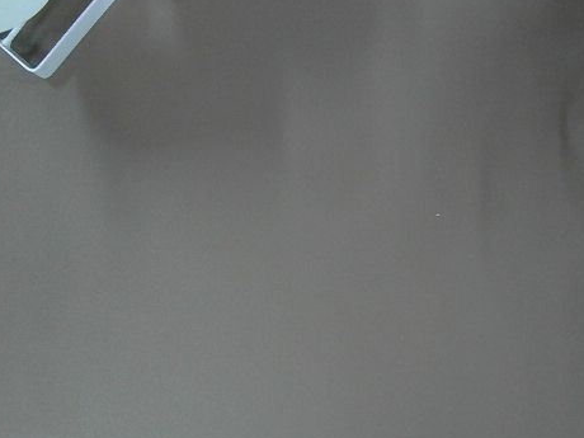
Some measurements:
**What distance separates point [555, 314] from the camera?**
329mm

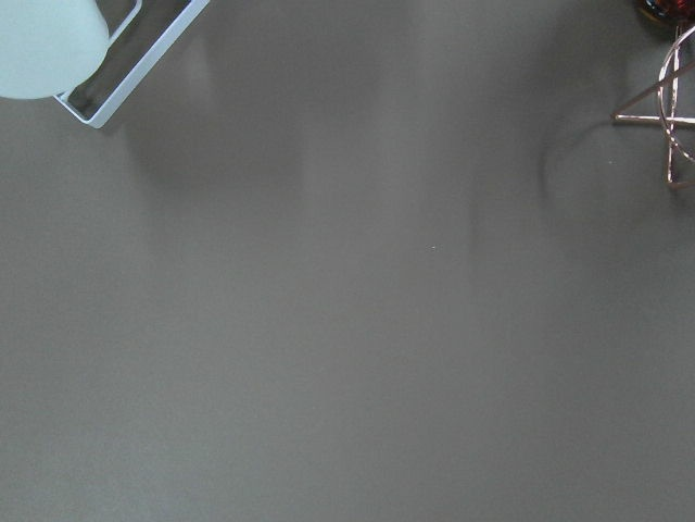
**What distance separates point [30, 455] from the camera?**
355mm

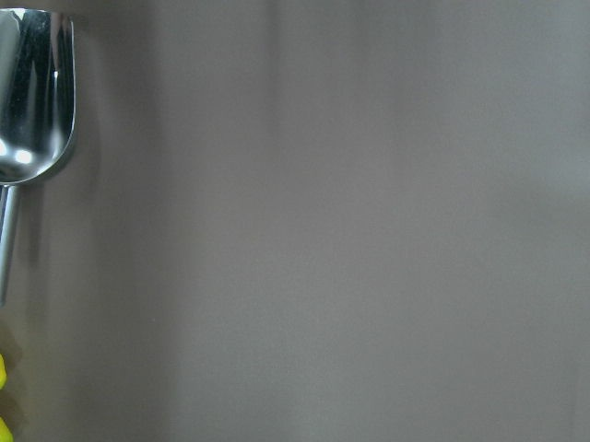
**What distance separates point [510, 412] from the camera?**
388mm

